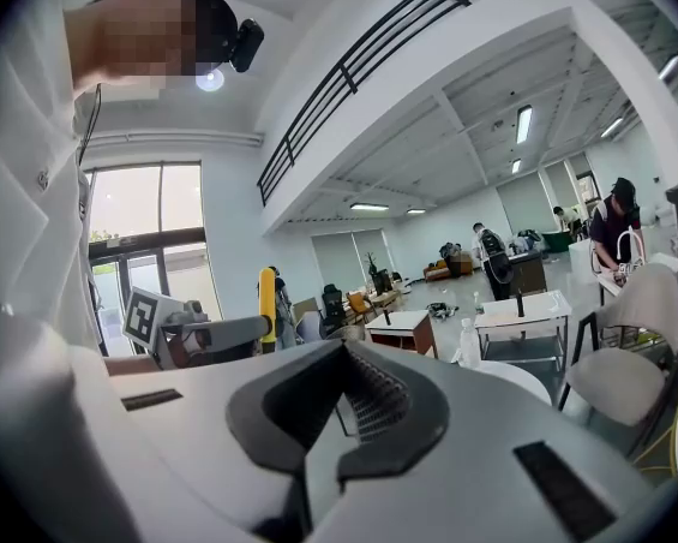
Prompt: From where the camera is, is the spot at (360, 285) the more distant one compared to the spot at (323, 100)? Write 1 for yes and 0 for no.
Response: 1

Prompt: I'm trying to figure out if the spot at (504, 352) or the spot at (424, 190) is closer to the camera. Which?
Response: The spot at (504, 352).

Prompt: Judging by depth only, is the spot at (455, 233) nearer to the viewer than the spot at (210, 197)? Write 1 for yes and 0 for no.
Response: 0

